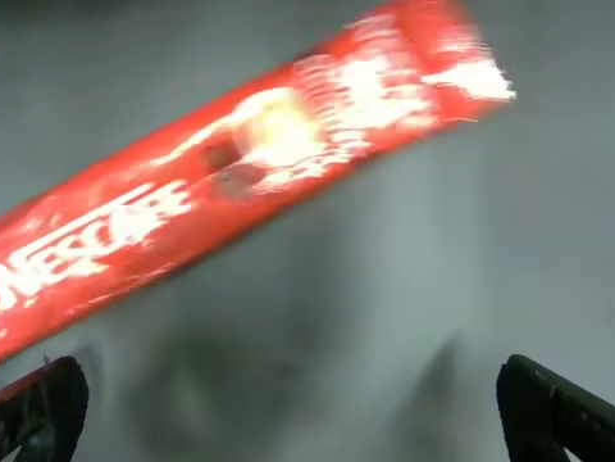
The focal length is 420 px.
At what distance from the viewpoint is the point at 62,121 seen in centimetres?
9.5

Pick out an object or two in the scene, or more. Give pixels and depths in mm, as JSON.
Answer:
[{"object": "red sachet", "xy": [192, 193], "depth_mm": 92}]

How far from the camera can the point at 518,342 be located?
0.12 metres

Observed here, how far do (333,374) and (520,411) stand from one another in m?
0.05

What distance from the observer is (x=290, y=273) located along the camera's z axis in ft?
0.36

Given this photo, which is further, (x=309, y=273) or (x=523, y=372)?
(x=309, y=273)

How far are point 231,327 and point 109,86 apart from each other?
6.7cm

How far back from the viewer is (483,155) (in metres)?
0.11

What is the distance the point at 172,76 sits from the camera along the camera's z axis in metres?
0.10

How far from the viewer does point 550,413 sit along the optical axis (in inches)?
3.04

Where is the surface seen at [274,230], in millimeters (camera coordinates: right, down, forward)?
(-9, 0, 107)

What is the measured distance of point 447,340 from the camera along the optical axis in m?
0.12

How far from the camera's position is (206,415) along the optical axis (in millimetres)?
113

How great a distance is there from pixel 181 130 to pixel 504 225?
0.09 meters

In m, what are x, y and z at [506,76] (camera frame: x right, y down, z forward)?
(0.051, -0.040, 0.109)

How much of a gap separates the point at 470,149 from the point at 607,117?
40mm

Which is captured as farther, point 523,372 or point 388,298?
point 388,298
